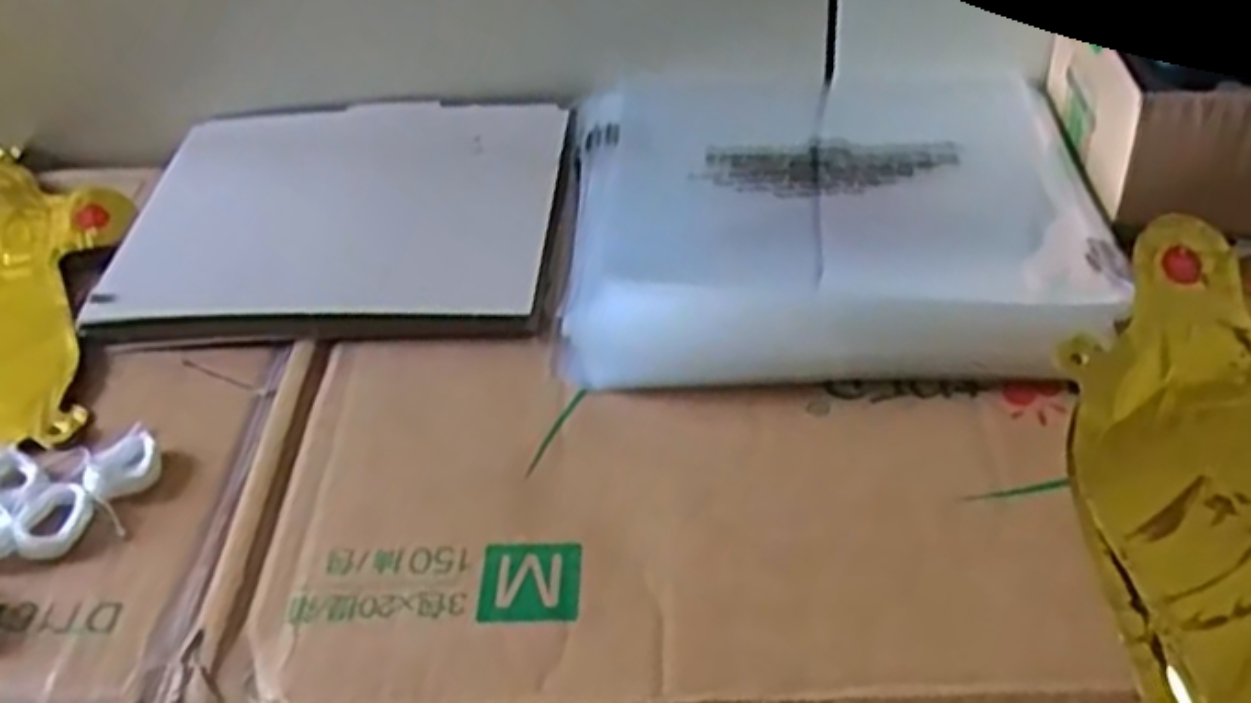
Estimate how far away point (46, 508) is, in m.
0.422
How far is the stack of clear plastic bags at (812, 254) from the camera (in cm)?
52.6
